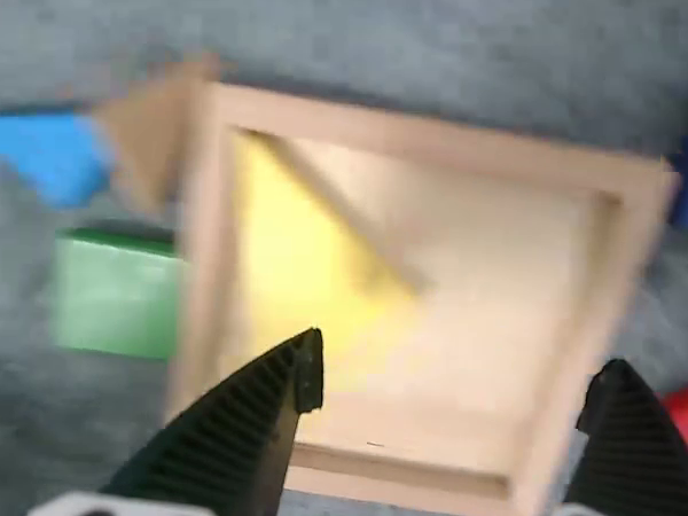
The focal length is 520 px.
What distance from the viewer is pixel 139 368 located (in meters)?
0.18

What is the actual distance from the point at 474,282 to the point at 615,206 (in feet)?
0.14

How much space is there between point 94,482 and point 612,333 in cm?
19.1

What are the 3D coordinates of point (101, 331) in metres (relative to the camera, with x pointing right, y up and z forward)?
(-0.077, -0.024, 0.166)

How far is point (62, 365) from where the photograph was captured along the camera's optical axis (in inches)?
7.13

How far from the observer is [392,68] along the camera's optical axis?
0.14m

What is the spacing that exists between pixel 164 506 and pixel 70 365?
0.12 metres

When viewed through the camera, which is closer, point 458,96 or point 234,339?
point 458,96

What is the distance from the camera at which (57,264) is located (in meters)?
0.17

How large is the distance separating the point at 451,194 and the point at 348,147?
0.03m

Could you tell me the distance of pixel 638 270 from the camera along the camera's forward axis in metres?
0.15

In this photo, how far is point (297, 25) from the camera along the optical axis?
14.5 centimetres

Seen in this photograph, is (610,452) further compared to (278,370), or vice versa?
(278,370)

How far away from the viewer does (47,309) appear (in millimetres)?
174

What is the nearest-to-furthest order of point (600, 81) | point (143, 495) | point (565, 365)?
point (143, 495) → point (600, 81) → point (565, 365)

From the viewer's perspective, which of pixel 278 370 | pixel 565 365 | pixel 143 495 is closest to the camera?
pixel 143 495

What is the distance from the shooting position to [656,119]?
138 mm

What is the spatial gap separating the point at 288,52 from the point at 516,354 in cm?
11.3

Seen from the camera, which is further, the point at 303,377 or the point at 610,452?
the point at 303,377

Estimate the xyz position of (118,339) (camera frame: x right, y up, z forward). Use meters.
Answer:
(-0.072, -0.026, 0.166)

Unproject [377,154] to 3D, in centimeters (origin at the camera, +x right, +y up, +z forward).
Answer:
(0.9, 2.9, 14.3)

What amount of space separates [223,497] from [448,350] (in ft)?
0.33

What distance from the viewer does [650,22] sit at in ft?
0.43
